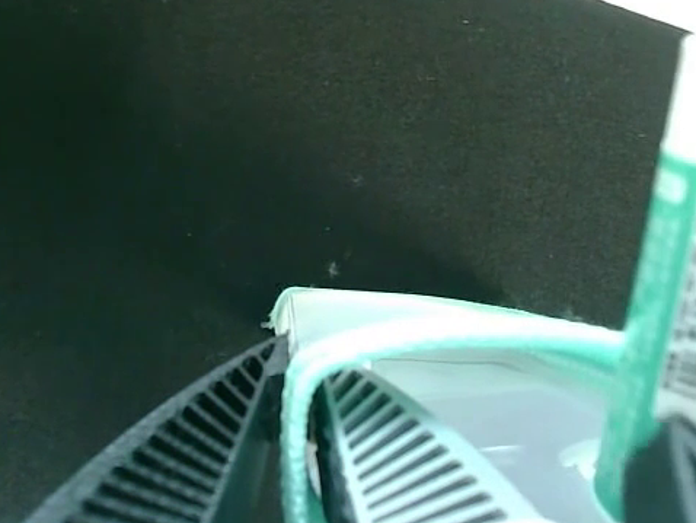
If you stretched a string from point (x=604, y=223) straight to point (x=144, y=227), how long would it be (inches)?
7

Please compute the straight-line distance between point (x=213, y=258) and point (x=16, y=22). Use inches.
4

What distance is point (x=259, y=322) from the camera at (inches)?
10

